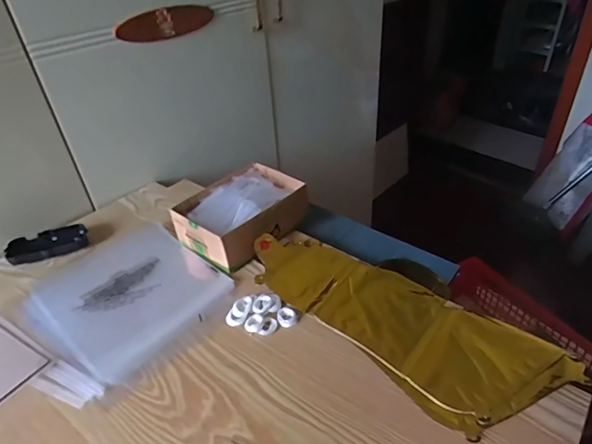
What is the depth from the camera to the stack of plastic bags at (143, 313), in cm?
62.4
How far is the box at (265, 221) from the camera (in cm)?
69.3
